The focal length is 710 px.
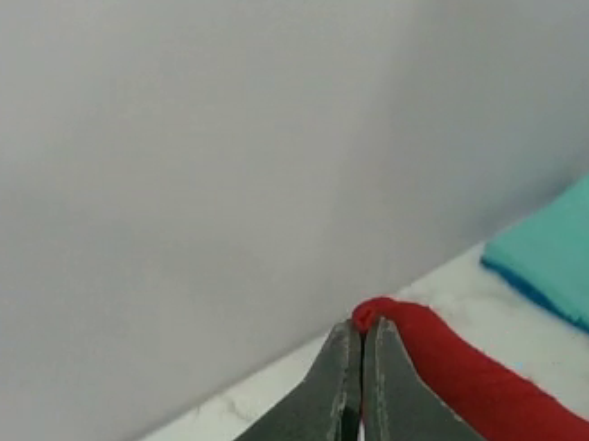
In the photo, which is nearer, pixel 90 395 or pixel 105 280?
pixel 105 280

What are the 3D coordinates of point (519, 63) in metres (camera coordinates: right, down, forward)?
(0.267, -0.186, 0.817)

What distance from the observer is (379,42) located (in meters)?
0.70

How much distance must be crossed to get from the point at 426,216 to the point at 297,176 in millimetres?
215

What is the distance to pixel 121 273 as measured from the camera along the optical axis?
2.229ft

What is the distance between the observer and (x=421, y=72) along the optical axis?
745 mm

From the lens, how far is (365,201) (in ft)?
2.62

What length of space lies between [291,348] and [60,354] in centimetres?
27.9

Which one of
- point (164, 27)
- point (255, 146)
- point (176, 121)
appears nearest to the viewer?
point (164, 27)

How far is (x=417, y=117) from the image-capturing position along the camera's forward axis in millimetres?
776

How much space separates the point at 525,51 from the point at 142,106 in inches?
18.00

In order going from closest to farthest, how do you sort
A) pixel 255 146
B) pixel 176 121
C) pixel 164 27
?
pixel 164 27 < pixel 176 121 < pixel 255 146

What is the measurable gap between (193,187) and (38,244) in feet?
0.47

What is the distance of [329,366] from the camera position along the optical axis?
0.380ft

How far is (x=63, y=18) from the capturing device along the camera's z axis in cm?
54.3

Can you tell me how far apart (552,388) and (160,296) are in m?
0.43

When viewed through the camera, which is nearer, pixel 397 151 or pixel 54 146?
pixel 54 146

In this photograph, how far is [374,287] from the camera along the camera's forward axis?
34.78 inches

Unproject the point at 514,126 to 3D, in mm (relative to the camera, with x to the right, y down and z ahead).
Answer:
(278, -119, 869)

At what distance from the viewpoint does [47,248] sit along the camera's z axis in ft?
2.06

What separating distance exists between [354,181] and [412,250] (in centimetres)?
15.9

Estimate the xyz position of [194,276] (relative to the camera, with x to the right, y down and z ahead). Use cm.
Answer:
(-9.9, 5.8, 72.7)

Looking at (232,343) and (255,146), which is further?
(232,343)
